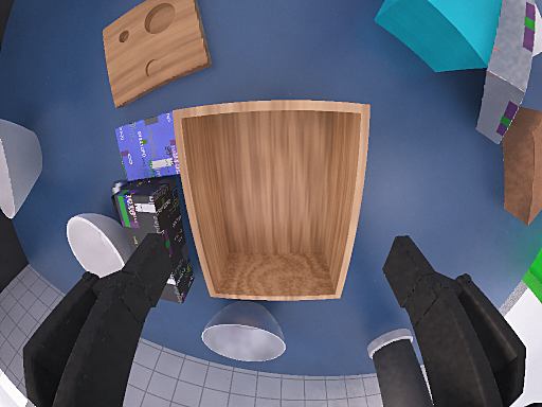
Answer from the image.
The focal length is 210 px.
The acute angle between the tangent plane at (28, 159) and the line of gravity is 27°.
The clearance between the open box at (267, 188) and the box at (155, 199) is 39 mm.
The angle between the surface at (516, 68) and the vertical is 39°.
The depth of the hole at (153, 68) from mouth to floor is 3 mm.
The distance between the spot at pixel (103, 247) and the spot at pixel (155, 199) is 165 mm.
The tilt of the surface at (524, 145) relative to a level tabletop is 90°.
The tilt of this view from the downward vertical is 25°.
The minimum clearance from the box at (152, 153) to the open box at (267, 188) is 21 mm.
